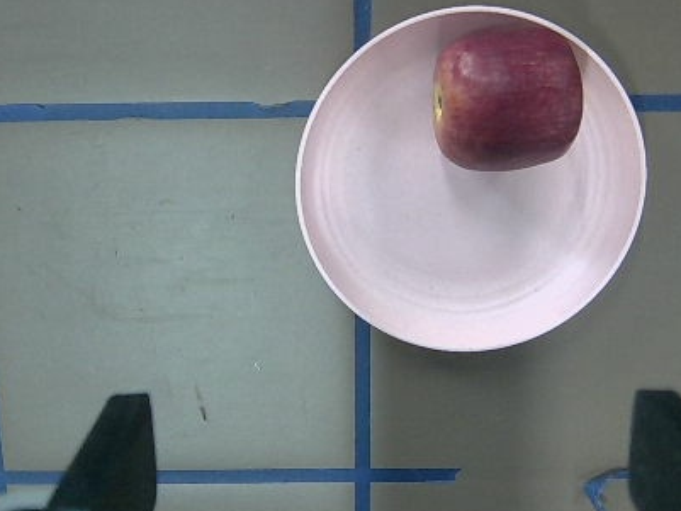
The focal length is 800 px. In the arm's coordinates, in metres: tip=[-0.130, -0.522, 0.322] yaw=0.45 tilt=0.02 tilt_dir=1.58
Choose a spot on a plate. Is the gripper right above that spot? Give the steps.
Plate: pixel (455, 243)
Spot straight below the gripper: (360, 188)
Error right in the image ≈ 0.056 m
Error up in the image ≈ -0.035 m
Image right, in the arm's axes = (cos(yaw), sin(yaw)) = (cos(0.45), sin(0.45)) = (0.900, 0.435)
Image up, in the arm's axes = (-sin(yaw), cos(yaw)) = (-0.435, 0.900)
Move = error right × image right + error up × image up = 0.056 × (0.900, 0.435) + (-0.035) × (-0.435, 0.900) = (0.066, -0.007) m
Goal = tip + move = (-0.130, -0.522) + (0.066, -0.007) = (-0.064, -0.529) m
Distance to move = √(0.066² + (-0.007)²) = 0.066 m
Lined up (within 0.02 m)? 0.066 ≥ 0.02, so no
